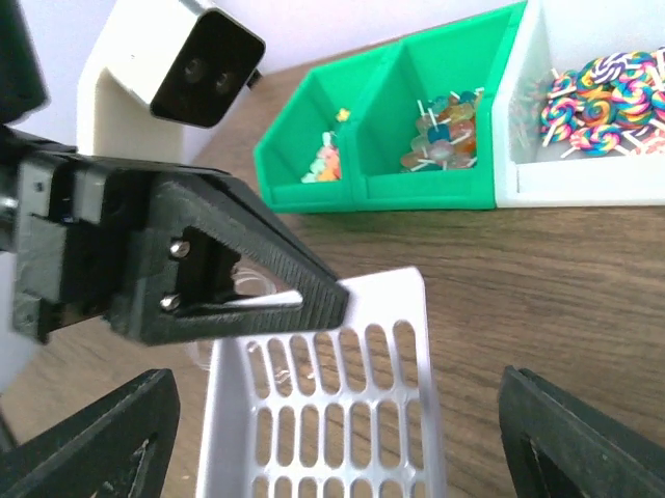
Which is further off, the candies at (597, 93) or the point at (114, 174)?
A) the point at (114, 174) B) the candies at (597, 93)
B)

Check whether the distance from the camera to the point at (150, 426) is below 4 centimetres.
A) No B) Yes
A)

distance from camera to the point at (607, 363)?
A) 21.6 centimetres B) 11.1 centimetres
A)

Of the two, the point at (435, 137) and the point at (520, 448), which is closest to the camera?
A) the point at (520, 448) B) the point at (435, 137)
A)

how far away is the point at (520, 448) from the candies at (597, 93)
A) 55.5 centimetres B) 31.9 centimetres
B)

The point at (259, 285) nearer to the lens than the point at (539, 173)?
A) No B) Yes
A)

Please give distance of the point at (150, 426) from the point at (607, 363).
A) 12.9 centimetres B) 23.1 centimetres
B)

